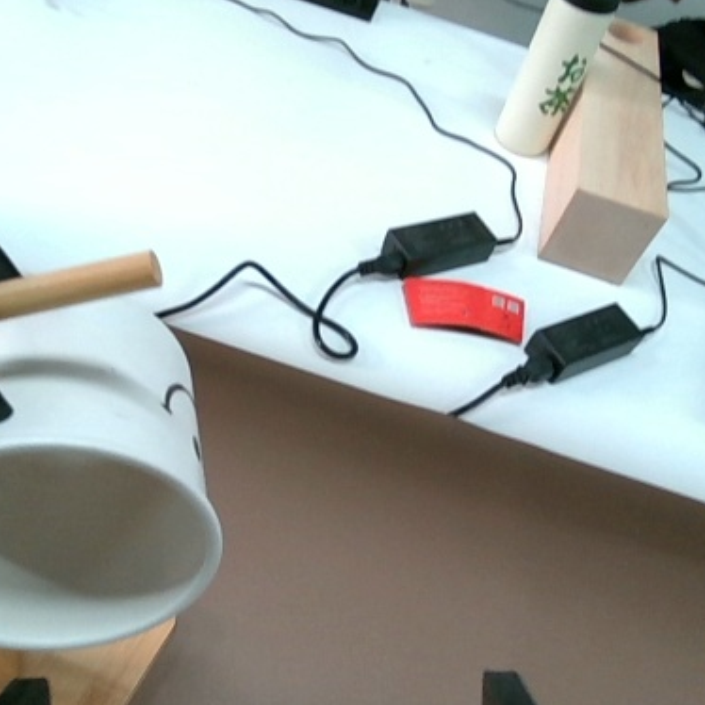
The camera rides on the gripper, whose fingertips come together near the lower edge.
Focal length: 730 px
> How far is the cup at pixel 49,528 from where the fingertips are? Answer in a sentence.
The distance separating the cup at pixel 49,528 from the fingertips is 12.3 centimetres.
